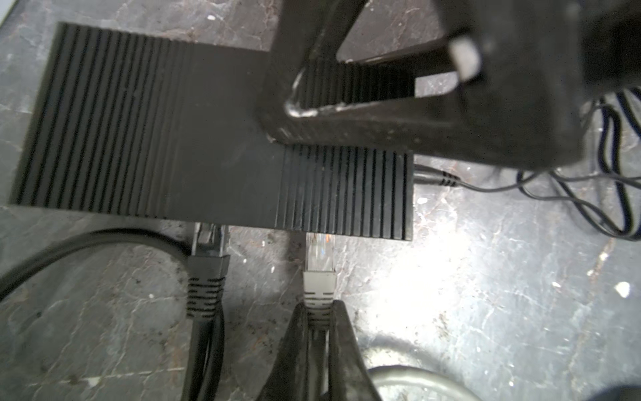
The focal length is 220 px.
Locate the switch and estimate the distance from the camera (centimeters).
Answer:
[156,132], 8.7 centimeters

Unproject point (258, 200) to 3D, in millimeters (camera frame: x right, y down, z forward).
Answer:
(-23, 4, 85)

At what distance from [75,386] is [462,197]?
0.621 ft

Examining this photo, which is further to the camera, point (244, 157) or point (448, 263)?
point (448, 263)

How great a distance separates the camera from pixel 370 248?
108 mm

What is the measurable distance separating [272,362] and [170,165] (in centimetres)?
8.8

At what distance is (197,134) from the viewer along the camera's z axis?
8.8cm

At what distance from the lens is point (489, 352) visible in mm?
106

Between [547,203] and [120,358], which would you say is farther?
[547,203]

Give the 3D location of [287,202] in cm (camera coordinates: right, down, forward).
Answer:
(-1.2, 0.4, 8.6)

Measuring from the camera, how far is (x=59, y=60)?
0.088m

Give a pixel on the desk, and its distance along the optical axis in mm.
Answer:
(485, 278), 111 mm

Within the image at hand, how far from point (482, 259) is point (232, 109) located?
0.133 meters

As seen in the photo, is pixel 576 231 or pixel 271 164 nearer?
pixel 271 164

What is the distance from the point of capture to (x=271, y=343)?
99 mm

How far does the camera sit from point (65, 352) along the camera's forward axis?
93mm

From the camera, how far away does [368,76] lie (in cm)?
9.4

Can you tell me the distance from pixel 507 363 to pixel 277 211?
127mm

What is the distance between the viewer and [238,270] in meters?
0.103
